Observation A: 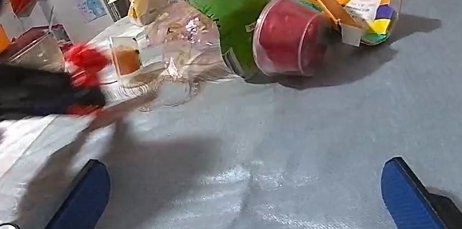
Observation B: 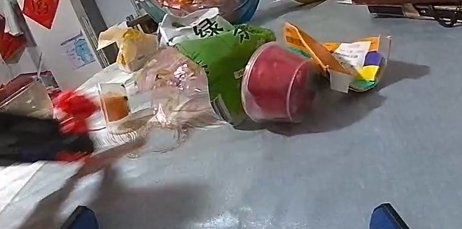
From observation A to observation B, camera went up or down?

up

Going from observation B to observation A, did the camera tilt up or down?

down

